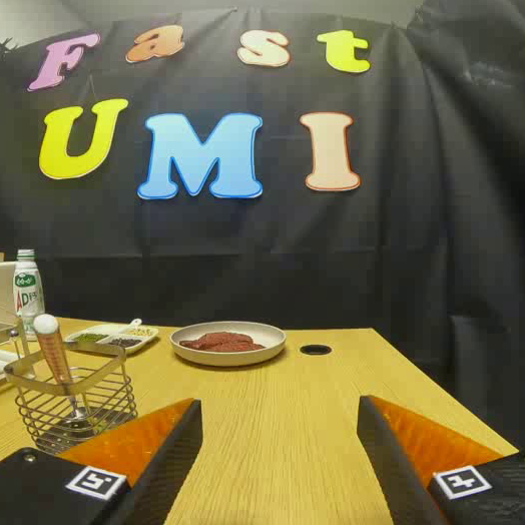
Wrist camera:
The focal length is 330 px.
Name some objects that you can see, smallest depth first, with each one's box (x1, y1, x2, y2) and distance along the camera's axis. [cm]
1. white green bottle: [13, 249, 45, 340]; 47.3 cm
2. white shallow bowl: [169, 322, 286, 367]; 59.2 cm
3. colorful foam letter: [39, 98, 128, 179]; 75.6 cm
4. colorful foam letter: [236, 30, 291, 67]; 86.0 cm
5. colorful foam letter: [137, 113, 262, 199]; 86.1 cm
6. colorful foam letter: [317, 30, 370, 73]; 90.0 cm
7. colorful foam letter: [300, 112, 361, 191]; 90.6 cm

